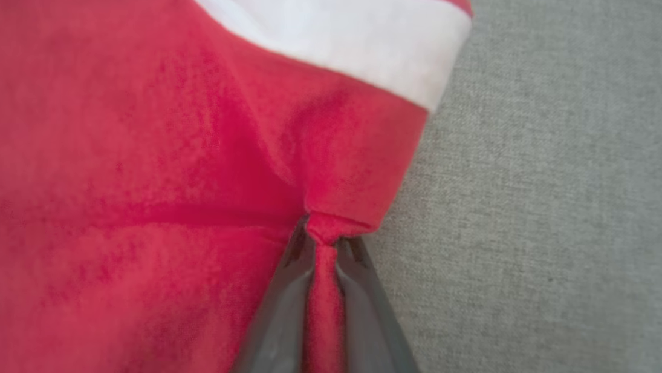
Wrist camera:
Question: Give the depth of the point at (524, 250) relative to the camera. Answer in centimeters. Roughly is fine.
Answer: approx. 10 centimeters

Question: The point at (487, 189) is how far from the camera, in centimeters? Roughly is fine.
Answer: approx. 10 centimeters

Question: I want to know how far the point at (569, 88) is from the point at (573, 191). Answer in centimeters. Roughly is fine.
Answer: approx. 4 centimeters

Question: How far is the point at (595, 168) from me, looking through this camera, in centimeters? Roughly is fine.
Answer: approx. 10 centimeters

Question: Estimate the camera's range to the point at (545, 283). Answer in centimeters. Roughly is fine.
Answer: approx. 9 centimeters

